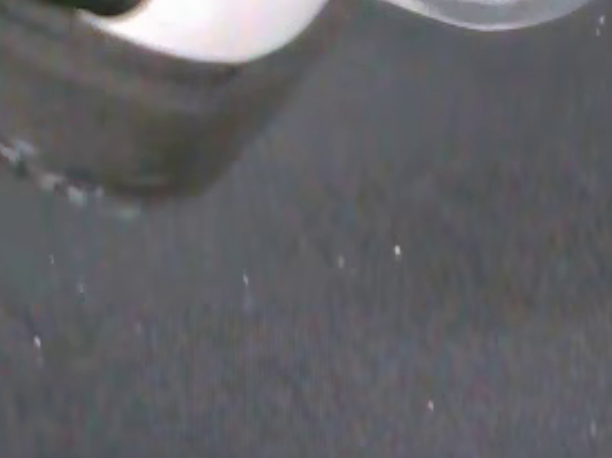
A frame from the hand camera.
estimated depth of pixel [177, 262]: 20.8 cm.
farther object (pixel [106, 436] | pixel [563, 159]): Pixel [563, 159].
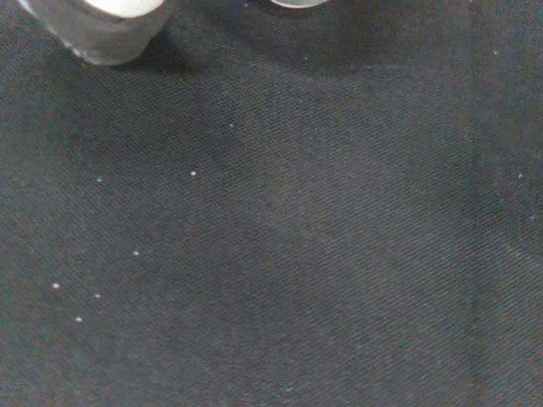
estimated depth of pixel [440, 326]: 11.4 cm.
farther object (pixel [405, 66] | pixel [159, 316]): Pixel [405, 66].
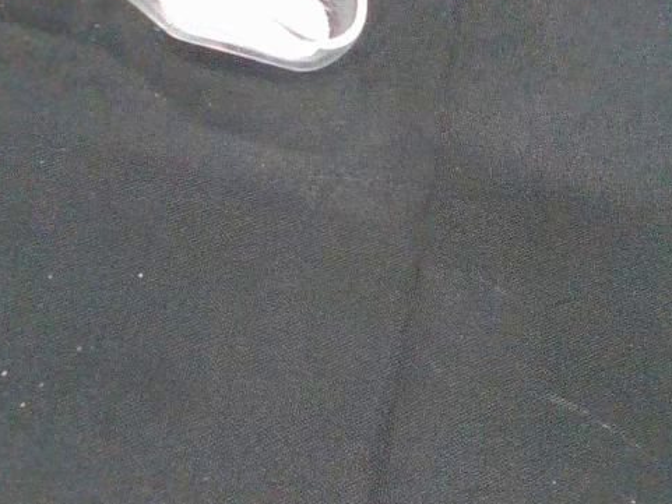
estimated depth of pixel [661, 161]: 24.7 cm.
